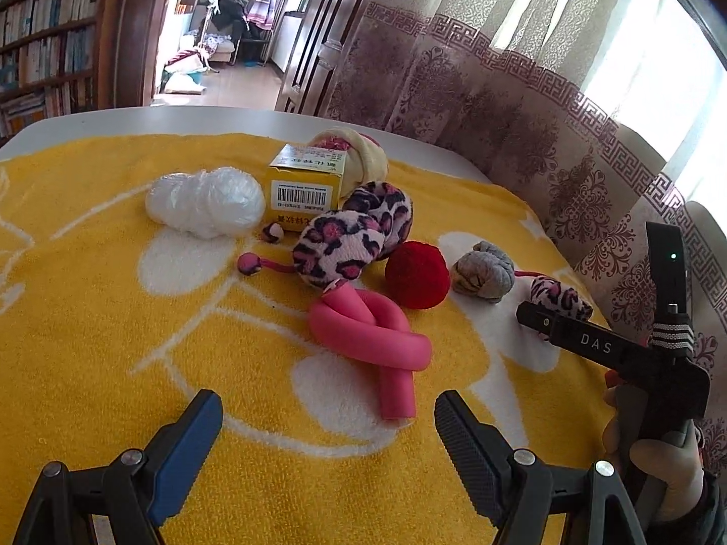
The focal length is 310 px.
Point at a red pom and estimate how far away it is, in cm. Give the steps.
Location: (417, 273)
Edges: (417, 241), (417, 309)
Size in pixels = 309 - 241 = 68 px
Physical size: about 3.9 cm
Depth = focal length * physical size / size in pixels = 310 * 3.9 / 68 = 17.8 cm
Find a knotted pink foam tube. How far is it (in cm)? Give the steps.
Location: (363, 326)
Edges: (330, 288), (413, 388)
Size in pixels = sqrt((413 - 330)^2 + (388 - 288)^2) = 130 px
Physical size: about 5.9 cm
Depth = focal length * physical size / size in pixels = 310 * 5.9 / 130 = 14.1 cm
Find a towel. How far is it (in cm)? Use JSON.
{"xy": [74, 323], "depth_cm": 11.5}
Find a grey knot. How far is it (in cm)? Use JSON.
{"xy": [484, 271], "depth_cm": 19.0}
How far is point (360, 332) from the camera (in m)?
0.128
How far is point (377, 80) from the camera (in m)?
0.613
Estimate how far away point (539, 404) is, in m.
0.169
